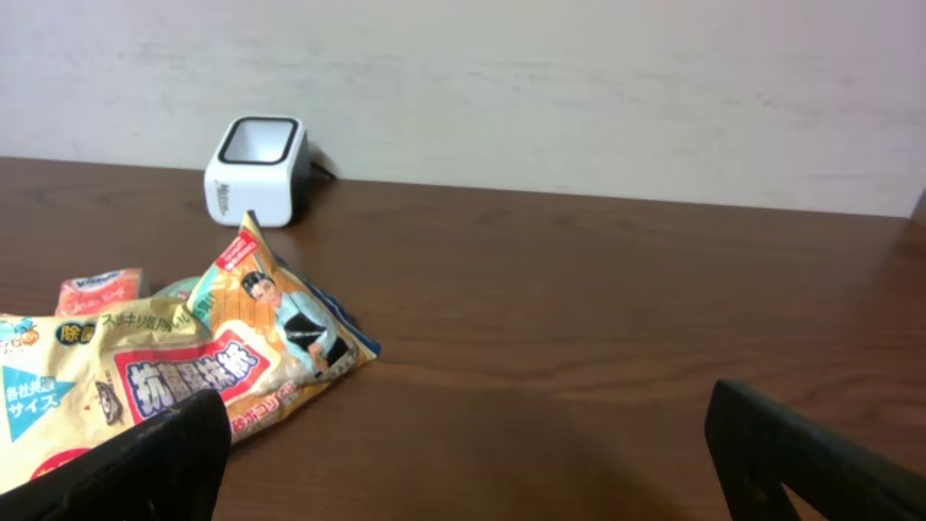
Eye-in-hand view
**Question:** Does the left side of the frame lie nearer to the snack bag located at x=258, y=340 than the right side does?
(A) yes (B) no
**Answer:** A

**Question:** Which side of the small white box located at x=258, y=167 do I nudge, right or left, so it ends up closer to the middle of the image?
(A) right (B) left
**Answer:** B

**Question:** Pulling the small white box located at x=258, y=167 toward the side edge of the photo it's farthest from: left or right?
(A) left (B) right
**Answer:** B

